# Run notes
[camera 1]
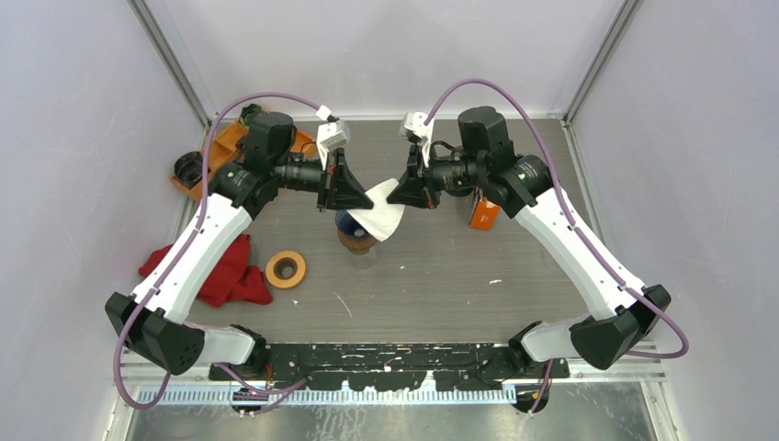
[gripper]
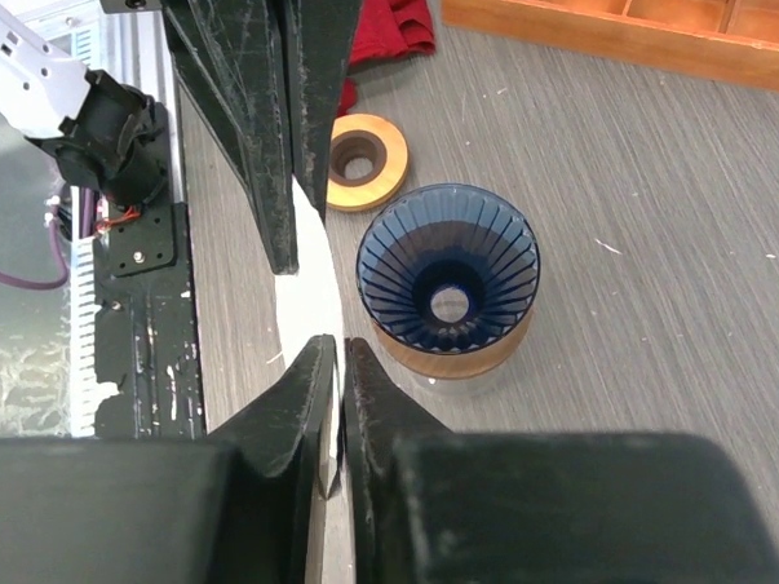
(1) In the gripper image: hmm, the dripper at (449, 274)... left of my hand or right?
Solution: right
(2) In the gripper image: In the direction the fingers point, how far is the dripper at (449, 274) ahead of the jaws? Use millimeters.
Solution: 148 mm
